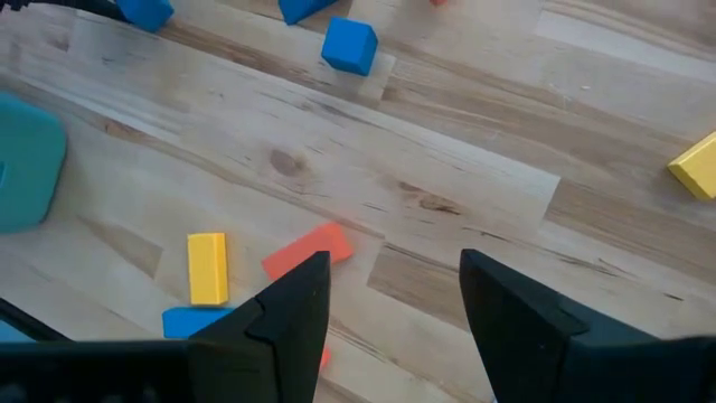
- Turn this photo 90° to the right: does the yellow block at (207, 244) end up above or below the small blue cube at (351, 39)?
= above
- If you numbered the small blue cube at (351, 39) and the yellow block at (207, 244) from right to left, which would get number 1: the small blue cube at (351, 39) or the yellow block at (207, 244)?
= the small blue cube
- After rotating the image 180 degrees, would the small blue cube at (351, 39) be shown higher than the yellow block at (207, 244)?
= no
